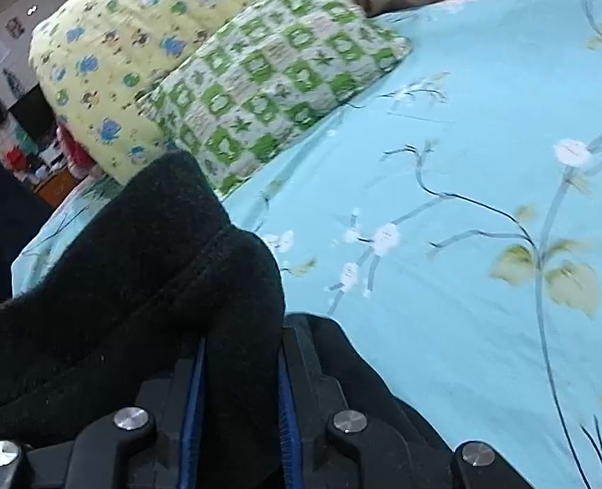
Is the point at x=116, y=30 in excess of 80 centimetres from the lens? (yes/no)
no
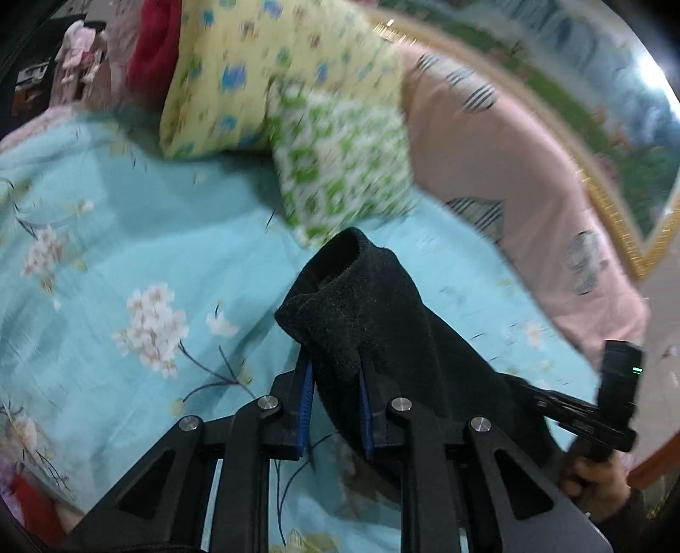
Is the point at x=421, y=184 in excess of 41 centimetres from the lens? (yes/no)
yes
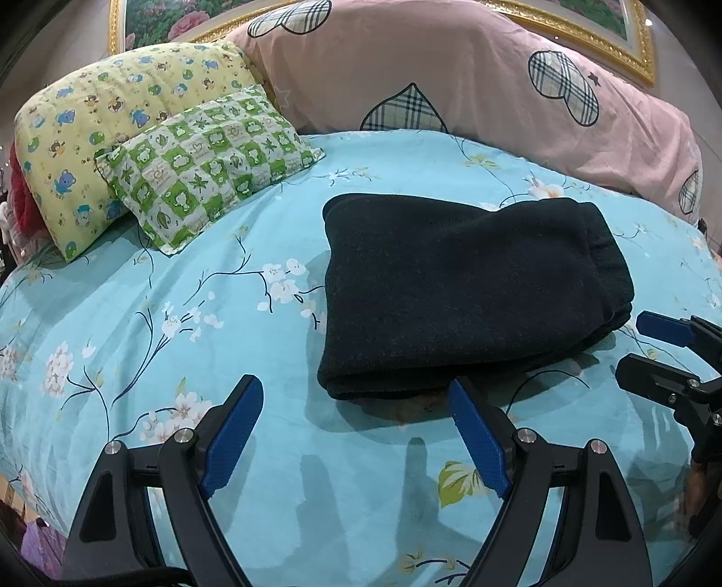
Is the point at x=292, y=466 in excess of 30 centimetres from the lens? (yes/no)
no
